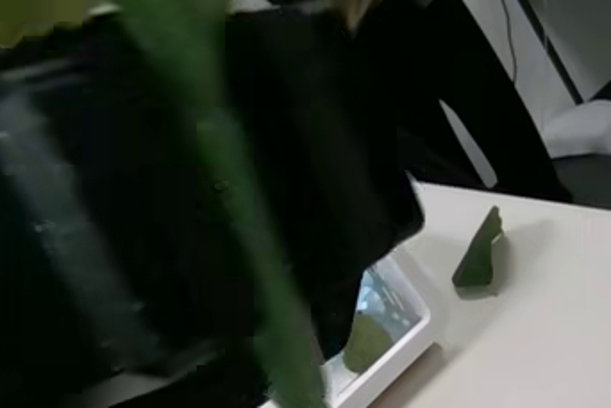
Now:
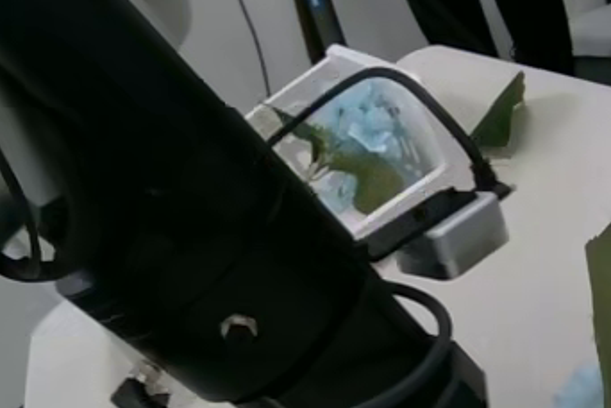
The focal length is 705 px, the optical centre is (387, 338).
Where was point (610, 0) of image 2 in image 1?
[579, 101]
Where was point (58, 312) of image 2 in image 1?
out of view
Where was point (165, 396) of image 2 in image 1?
out of view
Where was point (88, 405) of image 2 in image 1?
out of view
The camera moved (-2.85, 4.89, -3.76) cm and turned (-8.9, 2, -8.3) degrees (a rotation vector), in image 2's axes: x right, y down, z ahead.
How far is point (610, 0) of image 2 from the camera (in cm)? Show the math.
In image 1: (579, 101)
Lens distortion: small
Corrected for the turn = (579, 101) rotated by (8.9, -2, 8.3) degrees = (606, 6)
Disparity in y = 6 − 0 = 6 px, too small to triangulate
Depth ≈ 251.0 cm
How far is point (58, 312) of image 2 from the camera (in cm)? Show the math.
In image 1: out of view, so can't triangulate
Depth ≈ 100.9 cm
